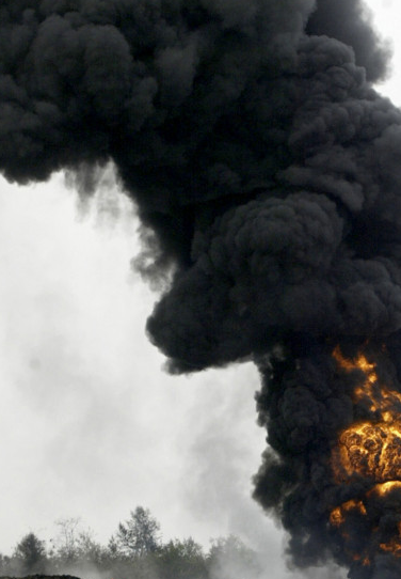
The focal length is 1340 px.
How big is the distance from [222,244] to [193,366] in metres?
5.97

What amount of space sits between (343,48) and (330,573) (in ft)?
74.3

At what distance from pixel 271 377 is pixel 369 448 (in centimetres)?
646

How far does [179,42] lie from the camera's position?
2191 inches

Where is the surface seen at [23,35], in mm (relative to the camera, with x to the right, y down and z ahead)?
(-7128, -10234, 55577)

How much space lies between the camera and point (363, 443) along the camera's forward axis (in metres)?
53.8

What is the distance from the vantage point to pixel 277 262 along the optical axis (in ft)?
172

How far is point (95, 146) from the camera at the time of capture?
56.5m

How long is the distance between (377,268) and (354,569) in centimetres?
1236

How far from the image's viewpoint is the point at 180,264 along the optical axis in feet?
197

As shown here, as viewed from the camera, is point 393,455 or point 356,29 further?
point 356,29

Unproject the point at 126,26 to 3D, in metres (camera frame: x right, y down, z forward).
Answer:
(-2.93, -10.45, 54.46)

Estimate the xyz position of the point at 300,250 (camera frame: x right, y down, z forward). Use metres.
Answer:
(3.89, -1.52, 52.28)

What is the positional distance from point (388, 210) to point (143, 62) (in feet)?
39.0

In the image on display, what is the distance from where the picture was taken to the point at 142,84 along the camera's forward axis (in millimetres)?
53478

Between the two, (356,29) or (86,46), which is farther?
(356,29)

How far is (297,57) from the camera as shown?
56.4 meters

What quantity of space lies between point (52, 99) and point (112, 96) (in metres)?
2.77

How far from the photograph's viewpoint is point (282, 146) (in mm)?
56618

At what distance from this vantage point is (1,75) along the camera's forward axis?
5516 cm
